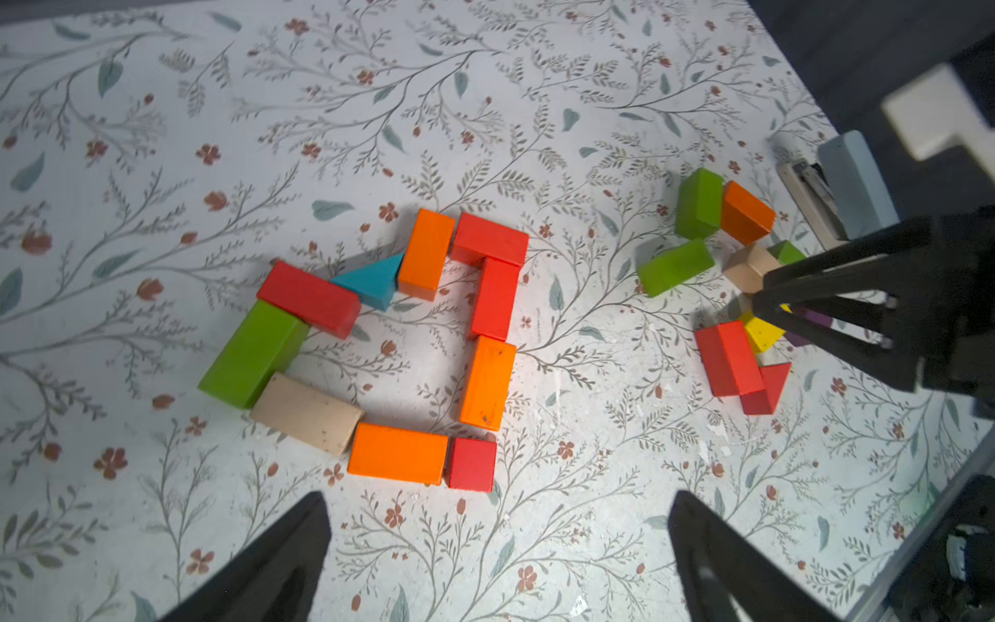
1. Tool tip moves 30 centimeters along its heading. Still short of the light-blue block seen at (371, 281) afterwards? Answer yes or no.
No.
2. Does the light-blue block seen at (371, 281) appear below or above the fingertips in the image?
The light-blue block seen at (371, 281) appears above the fingertips in the image.
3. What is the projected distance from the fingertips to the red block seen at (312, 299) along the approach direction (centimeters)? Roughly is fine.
15 centimeters in the pointing direction.
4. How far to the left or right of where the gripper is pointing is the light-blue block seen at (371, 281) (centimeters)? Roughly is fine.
Around 9 centimeters to the left.
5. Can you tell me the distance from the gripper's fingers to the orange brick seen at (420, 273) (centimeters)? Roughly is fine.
About 19 centimeters.
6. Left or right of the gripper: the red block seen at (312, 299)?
Left, I think.
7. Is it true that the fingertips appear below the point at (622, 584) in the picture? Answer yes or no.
No.
